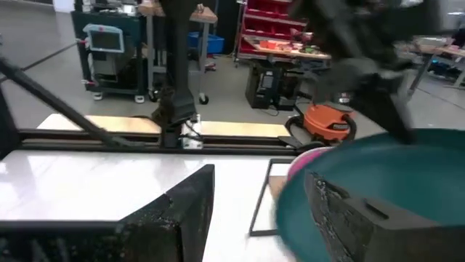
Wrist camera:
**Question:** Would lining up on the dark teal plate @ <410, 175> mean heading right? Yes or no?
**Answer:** Yes.

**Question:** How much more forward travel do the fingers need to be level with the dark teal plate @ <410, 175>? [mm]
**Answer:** 124 mm.

